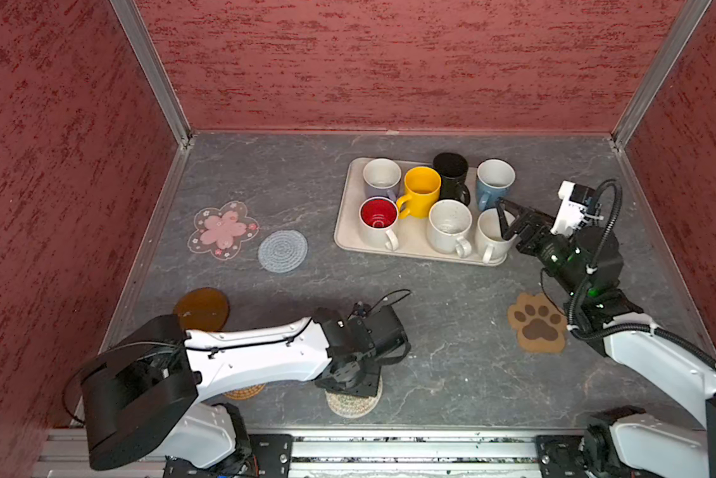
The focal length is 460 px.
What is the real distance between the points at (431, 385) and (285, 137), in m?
0.717
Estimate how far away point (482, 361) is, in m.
0.865
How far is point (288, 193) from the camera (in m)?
1.117
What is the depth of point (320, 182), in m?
1.138
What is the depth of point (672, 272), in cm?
103.7
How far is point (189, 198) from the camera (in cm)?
110.2
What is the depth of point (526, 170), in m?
1.169
